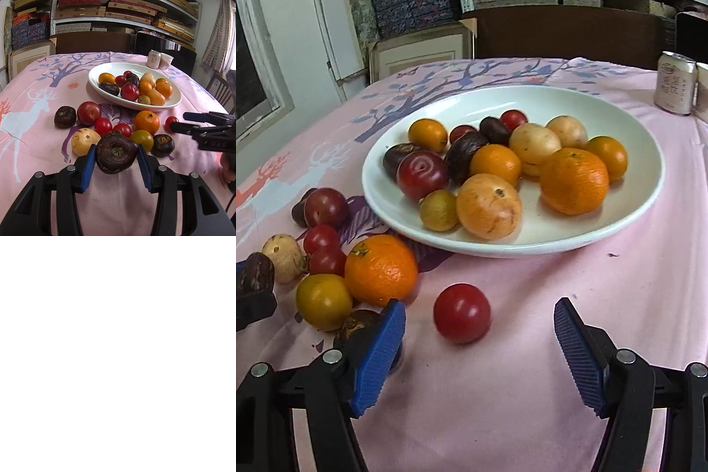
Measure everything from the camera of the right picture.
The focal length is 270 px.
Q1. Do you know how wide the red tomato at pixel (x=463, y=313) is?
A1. around 1.2 inches

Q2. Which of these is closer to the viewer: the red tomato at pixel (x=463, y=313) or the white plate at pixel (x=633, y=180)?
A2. the red tomato

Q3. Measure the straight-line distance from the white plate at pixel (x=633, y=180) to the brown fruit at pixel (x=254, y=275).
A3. around 10.7 inches

